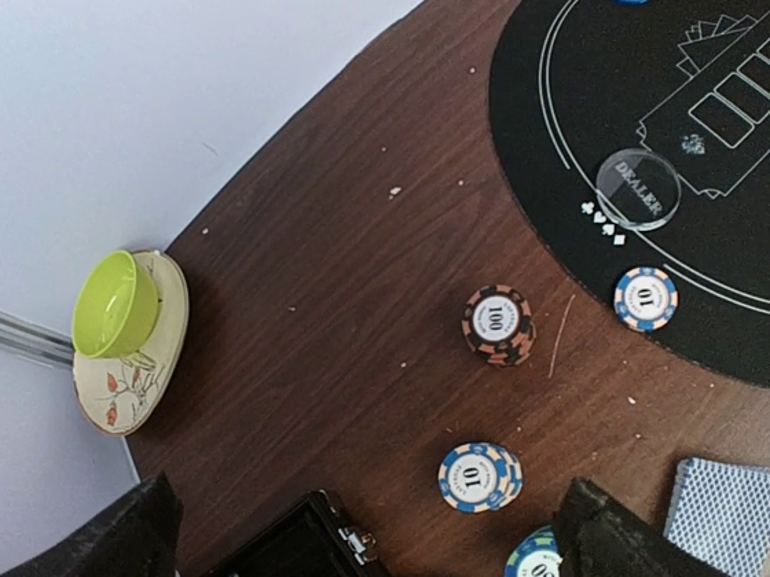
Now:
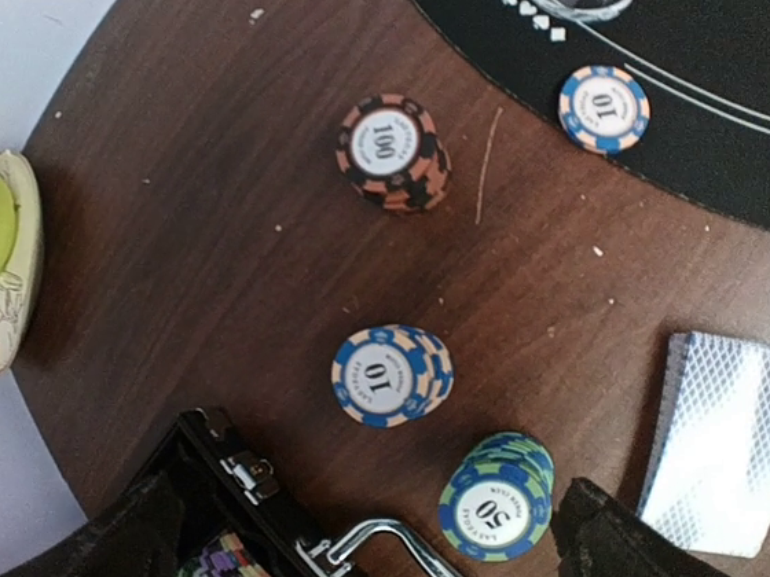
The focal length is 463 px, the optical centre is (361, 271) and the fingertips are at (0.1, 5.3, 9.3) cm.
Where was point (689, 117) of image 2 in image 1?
[707, 304]
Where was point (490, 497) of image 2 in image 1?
[543, 561]
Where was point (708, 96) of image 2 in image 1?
[723, 288]
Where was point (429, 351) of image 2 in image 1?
[509, 462]
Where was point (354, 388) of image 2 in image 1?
[453, 483]
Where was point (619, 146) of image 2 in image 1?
[653, 327]
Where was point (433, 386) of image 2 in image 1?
[509, 487]
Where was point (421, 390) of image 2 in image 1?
[501, 488]
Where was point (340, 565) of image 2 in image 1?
out of view
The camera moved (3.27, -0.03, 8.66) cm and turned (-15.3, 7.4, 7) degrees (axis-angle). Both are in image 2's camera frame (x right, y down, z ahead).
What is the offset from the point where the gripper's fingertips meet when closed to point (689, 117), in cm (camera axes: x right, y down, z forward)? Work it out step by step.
In image 1: (707, 304)
Lens distortion: too large to triangulate
Depth by eye: about 16.1 cm
Right of the camera: about 14.4 cm
Down from the camera: about -6.8 cm
From the fingertips = (right, down, depth) - fingertips = (14.4, -6.8, 16.1) - (0.1, 5.3, 9.3) = (14.3, -12.1, 6.8) cm
Between the fingers? no
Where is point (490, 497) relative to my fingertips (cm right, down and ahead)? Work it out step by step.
In image 1: (543, 561)
Lens distortion: too large to triangulate
Depth by eye: about 14.5 cm
Right of the camera: about 4.5 cm
Down from the camera: about 7.9 cm
From the fingertips = (right, down, depth) - fingertips = (4.5, 7.9, 14.5) - (0.1, 5.3, 9.3) = (4.4, 2.6, 5.2) cm
Between the fingers? no
